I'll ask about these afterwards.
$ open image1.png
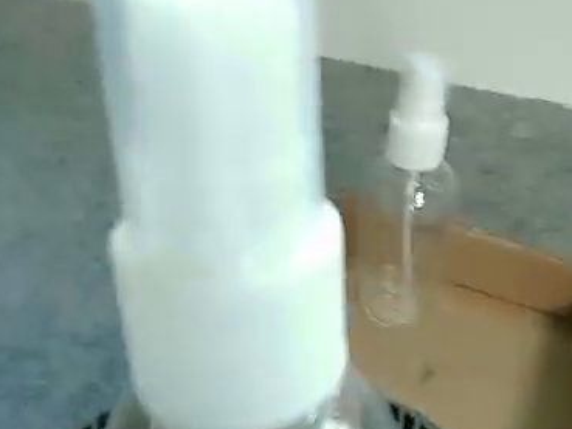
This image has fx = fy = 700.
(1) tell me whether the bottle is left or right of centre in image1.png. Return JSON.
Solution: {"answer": "right"}
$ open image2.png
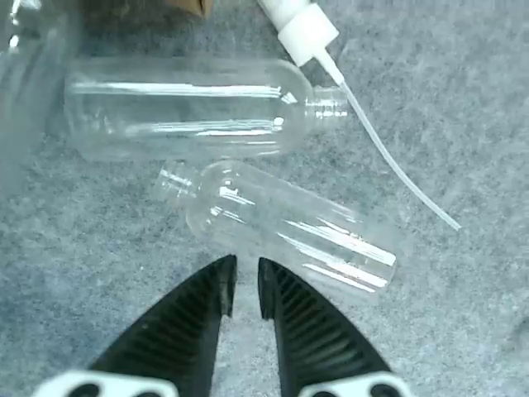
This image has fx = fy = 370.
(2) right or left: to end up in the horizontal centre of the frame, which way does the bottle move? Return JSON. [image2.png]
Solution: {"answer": "right"}
